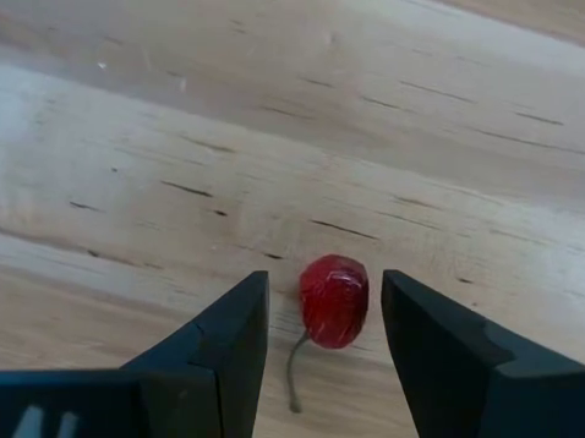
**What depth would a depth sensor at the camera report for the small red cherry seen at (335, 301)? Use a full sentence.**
The camera sees the small red cherry seen at (335, 301) at a depth of 10.3 cm.

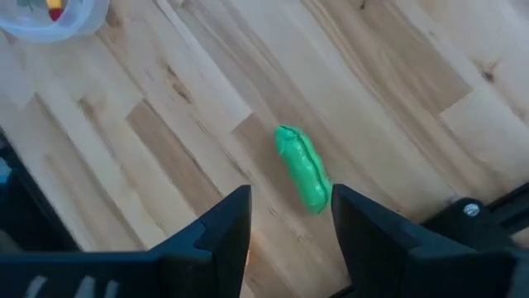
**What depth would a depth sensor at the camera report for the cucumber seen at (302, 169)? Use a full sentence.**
The camera sees the cucumber seen at (302, 169) at a depth of 25.0 cm.

